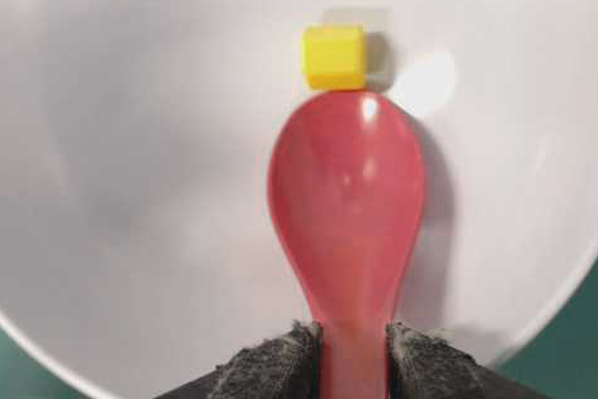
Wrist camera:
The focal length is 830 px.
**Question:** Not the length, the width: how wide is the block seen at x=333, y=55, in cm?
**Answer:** 1.4 cm

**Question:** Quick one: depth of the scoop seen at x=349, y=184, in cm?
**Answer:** Looks like 19.2 cm.

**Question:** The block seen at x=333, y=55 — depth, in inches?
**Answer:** Roughly 7.6 in.

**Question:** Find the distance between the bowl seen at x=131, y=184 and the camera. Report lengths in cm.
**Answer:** 20.3 cm.

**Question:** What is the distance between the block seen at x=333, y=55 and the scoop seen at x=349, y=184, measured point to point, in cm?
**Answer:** Estimated: 3.1 cm.

